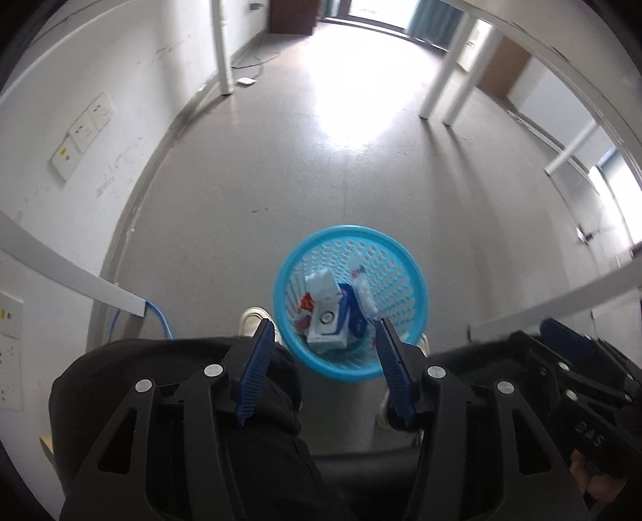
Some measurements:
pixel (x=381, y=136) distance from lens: 924 millimetres
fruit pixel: not in frame
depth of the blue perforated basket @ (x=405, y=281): 458 millimetres
